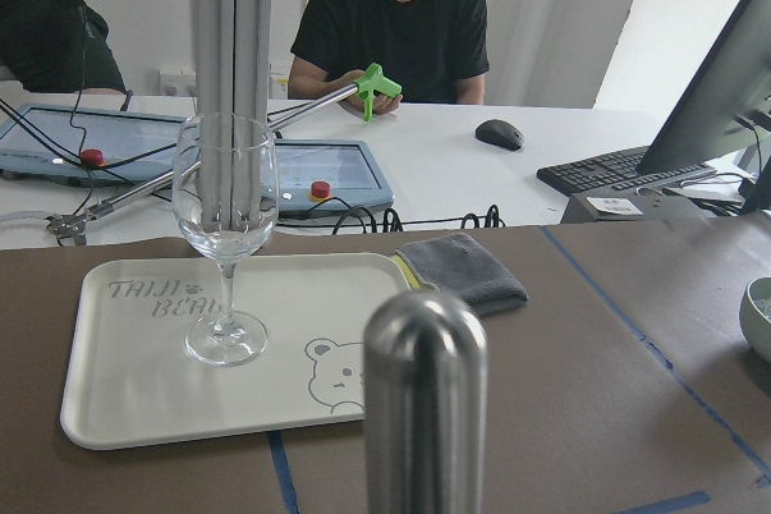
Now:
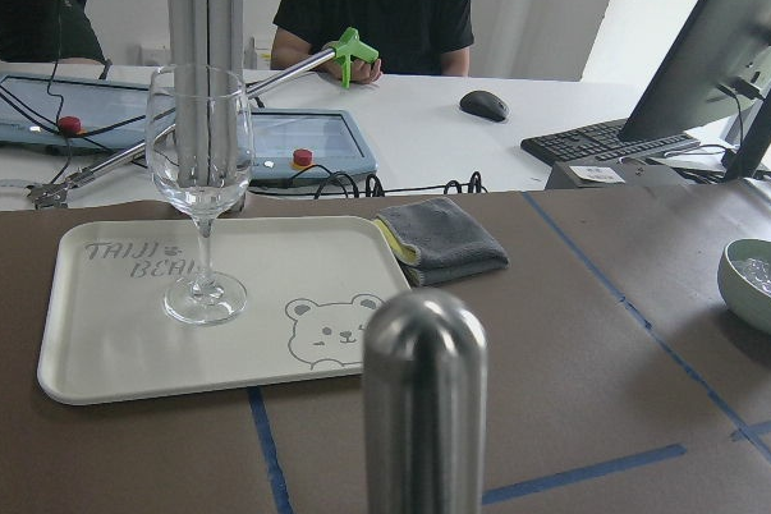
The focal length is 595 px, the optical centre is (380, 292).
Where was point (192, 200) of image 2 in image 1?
[216, 245]
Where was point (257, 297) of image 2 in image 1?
[277, 336]
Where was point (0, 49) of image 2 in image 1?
[23, 79]
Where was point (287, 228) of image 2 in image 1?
[306, 265]
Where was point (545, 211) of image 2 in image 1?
[563, 246]
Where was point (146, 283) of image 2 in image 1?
[167, 322]
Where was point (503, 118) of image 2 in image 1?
[518, 147]
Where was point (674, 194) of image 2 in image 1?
[693, 228]
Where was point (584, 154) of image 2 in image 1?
[601, 183]
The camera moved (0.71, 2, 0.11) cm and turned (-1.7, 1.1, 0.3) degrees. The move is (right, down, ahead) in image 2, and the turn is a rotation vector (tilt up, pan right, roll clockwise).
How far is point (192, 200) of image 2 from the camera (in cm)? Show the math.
Same point in image 1: (216, 245)
Lens distortion: small
With the camera's turn undone = (216, 245) rotated by (1.7, -1.1, -0.3) degrees = (203, 228)
Disparity in y = 228 − 200 = 28 px
Pixels from centre = 228 − 292 = -64 px
Depth = (focal length × move down − pixels from centre × move ahead) / disparity = (595 × 2 − (-64) × 0.11) / 28 = (1190 − (-7.04)) / 28 = 1197.04 / 28 = 42.8 cm
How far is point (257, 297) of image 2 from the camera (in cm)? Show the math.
Same point in image 1: (277, 336)
Lens distortion: small
With the camera's turn undone = (277, 336) rotated by (1.7, -1.1, -0.3) degrees = (266, 319)
Disparity in y = 319 − 297 = 22 px
Pixels from centre = 319 − 292 = 27 px
Depth = (focal length × move down − pixels from centre × move ahead) / disparity = (595 × 2 − 27 × 0.11) / 22 = (1190 − 2.97) / 22 = 1187.03 / 22 = 54.0 cm
